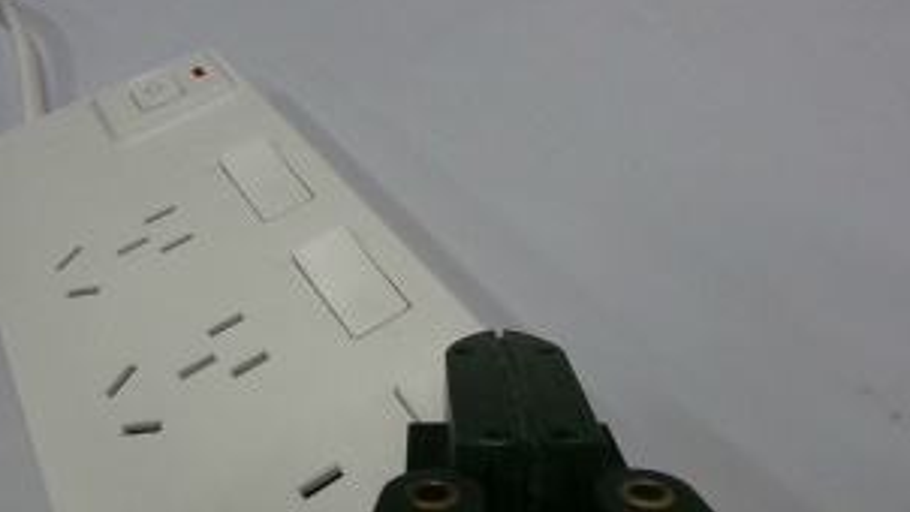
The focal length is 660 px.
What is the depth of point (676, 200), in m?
0.177
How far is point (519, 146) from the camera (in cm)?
19.9
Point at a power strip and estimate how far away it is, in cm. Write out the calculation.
Position in the image: (227, 320)
Edges: (29, 418), (410, 253)
Span in the image = sqrt((410 - 29)**2 + (418 - 253)**2) = 415 px
Actual span ~ 8.3 cm
Distance from the camera = focal length * actual span / span in the image = 660 * 8.3 / 415 = 13.2 cm
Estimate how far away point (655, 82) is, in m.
0.210
